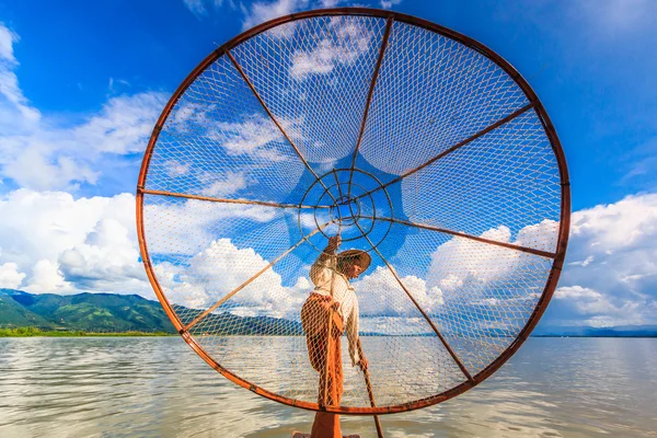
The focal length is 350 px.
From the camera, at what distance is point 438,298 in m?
3.37

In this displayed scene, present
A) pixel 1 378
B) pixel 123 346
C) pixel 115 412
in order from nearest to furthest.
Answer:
pixel 115 412 → pixel 1 378 → pixel 123 346

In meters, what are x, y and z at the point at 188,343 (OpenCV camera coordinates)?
(-1.11, 0.98, 2.74)

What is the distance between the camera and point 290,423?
6879 millimetres

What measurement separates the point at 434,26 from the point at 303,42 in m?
1.07

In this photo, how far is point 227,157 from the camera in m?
3.44

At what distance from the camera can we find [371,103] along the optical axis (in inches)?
134

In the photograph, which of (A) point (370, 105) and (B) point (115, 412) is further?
(B) point (115, 412)

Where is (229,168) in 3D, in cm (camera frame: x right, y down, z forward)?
(-101, -52, 352)

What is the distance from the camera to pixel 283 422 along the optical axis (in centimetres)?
695

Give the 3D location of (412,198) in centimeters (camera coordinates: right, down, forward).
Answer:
(92, -22, 380)

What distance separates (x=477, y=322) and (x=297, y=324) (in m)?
1.71

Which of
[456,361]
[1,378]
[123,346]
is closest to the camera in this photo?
[456,361]

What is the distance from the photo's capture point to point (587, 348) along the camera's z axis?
47.3m

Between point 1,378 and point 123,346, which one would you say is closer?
point 1,378

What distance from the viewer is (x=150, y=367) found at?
663 inches

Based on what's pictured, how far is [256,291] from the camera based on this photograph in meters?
3.51

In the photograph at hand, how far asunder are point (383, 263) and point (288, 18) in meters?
2.46

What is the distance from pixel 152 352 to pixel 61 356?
671cm

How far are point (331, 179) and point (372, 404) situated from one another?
7.71 feet

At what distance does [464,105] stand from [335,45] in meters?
1.28

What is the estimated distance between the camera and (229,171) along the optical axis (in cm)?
354

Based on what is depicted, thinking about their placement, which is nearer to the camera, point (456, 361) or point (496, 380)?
point (456, 361)
